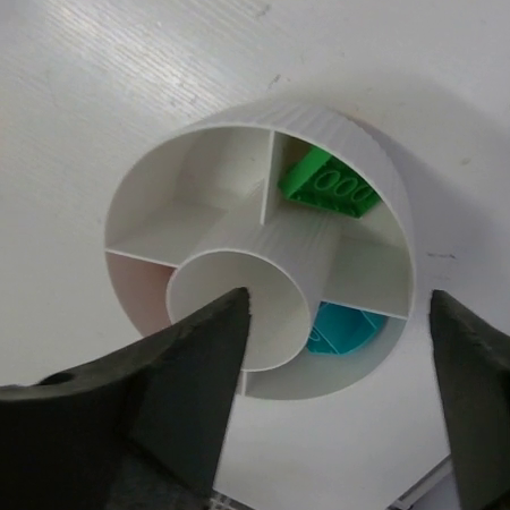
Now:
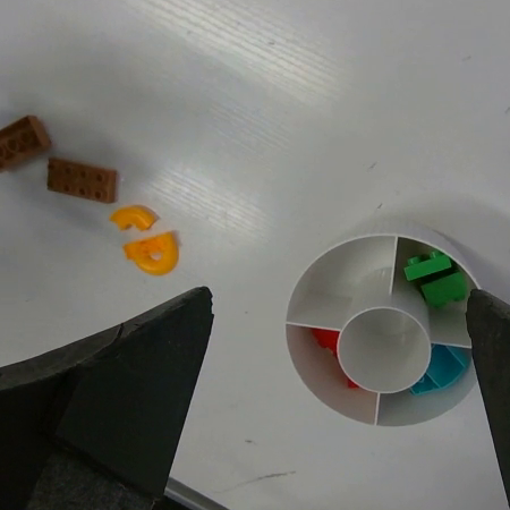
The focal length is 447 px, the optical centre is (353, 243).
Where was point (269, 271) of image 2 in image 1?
[123, 165]
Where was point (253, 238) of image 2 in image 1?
[95, 115]
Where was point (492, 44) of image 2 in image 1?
out of view
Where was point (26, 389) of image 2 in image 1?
on the gripper
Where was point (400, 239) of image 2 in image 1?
[284, 137]
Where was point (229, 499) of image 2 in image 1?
hidden
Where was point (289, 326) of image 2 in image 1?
[111, 256]
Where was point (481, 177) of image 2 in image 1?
[435, 42]
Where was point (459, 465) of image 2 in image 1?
[376, 415]
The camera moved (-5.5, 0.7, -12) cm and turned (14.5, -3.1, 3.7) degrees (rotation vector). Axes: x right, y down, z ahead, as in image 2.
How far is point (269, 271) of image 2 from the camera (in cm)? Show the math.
Match in image 1: (123, 165)
Lens distortion: small
With the camera's turn undone = (123, 165) rotated by (-14.5, 3.1, -3.7) degrees = (154, 293)
Shift in x = 154 − 269 = -115 px
Pixels from centre = 154 − 353 = -199 px
Depth = (focal length × move right − pixels from centre × move ahead) / shift = (447 × (-5.5) − (-199) × (-12)) / (-115) = (-2458.5 − 2388) / (-115) = -4846.5 / (-115) = 42.1 cm
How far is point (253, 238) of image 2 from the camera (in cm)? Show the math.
Match in image 1: (95, 115)
Lens distortion: small
With the camera's turn undone = (95, 115) rotated by (-14.5, 3.1, -3.7) degrees = (131, 248)
Shift in x = 131 − 253 = -122 px
Pixels from centre = 131 − 353 = -222 px
Depth = (focal length × move right − pixels from centre × move ahead) / shift = (447 × (-5.5) − (-222) × (-12)) / (-122) = (-2458.5 − 2664) / (-122) = -5122.5 / (-122) = 42.0 cm
